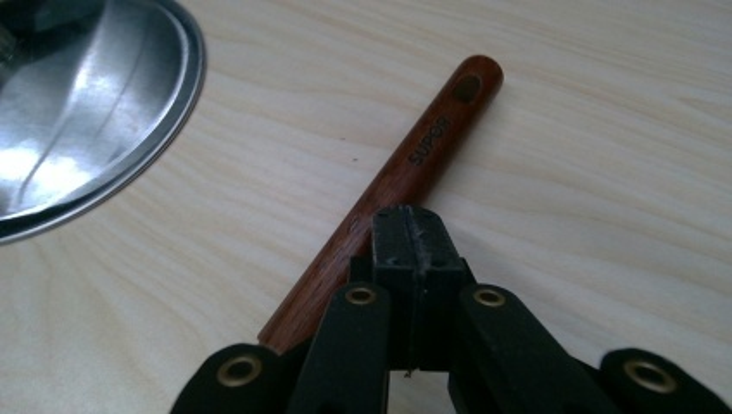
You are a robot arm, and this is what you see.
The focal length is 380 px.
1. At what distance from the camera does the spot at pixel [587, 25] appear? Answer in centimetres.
~16.4 centimetres.
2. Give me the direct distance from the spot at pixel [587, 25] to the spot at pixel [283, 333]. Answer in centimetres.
~17.8 centimetres.
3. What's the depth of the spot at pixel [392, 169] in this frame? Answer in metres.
~0.106 metres.
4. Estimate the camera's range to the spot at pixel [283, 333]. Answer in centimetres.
~8.8 centimetres.
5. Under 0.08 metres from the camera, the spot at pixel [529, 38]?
No.
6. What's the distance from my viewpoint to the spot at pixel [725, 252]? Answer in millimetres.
~116 millimetres.
